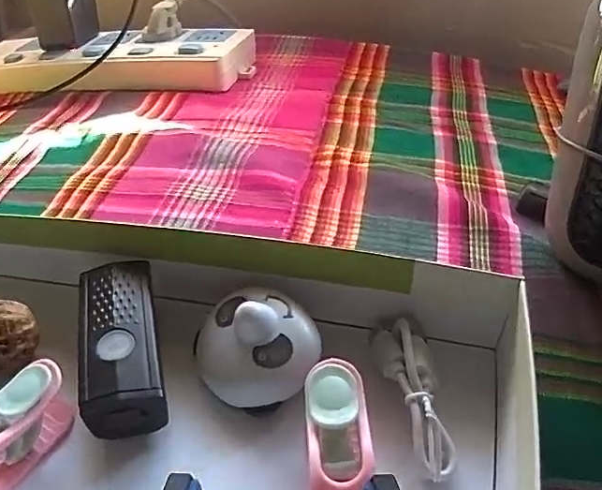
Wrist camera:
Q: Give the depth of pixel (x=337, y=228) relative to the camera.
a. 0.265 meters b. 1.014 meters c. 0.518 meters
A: a
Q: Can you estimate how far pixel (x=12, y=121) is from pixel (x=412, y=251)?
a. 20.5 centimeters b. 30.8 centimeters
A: b
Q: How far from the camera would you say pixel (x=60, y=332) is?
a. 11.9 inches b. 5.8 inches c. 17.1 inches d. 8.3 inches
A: d
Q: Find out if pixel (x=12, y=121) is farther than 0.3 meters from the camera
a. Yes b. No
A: a
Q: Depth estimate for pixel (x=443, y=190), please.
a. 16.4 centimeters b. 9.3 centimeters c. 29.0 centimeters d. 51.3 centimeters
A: c
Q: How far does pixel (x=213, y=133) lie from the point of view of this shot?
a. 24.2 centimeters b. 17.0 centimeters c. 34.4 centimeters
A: c
